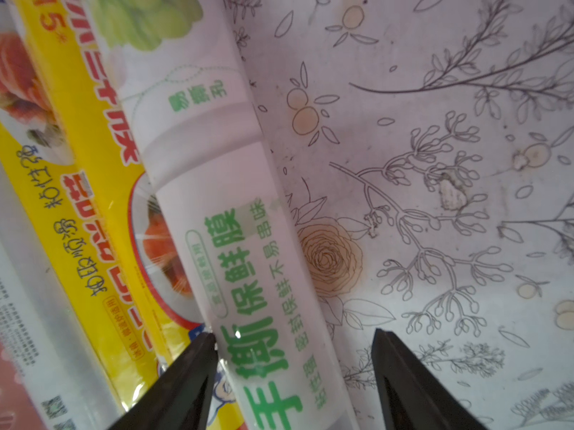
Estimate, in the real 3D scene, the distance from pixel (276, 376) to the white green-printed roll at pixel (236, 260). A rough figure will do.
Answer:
0.04 m
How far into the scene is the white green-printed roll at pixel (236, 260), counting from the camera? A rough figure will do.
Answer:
0.08 m
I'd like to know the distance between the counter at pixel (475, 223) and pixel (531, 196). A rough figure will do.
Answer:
0.02 m
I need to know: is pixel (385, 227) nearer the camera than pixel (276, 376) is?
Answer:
no
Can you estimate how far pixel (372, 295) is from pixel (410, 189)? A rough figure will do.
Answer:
0.05 m
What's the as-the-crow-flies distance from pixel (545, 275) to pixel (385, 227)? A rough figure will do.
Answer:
0.07 m
